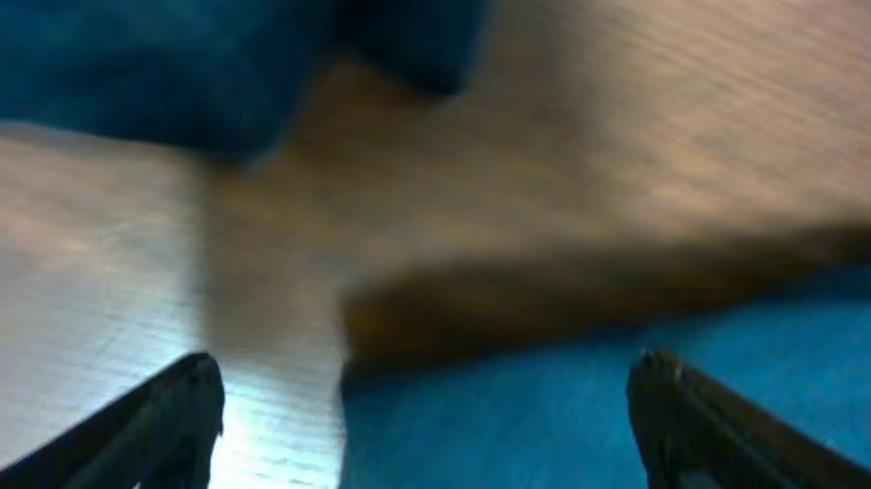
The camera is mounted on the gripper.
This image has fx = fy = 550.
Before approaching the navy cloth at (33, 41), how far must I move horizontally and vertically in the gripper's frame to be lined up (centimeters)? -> The gripper should go 8.0 centimeters to the left and 4.9 centimeters up.
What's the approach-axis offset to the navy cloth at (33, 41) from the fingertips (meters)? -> Still 0.042 meters.
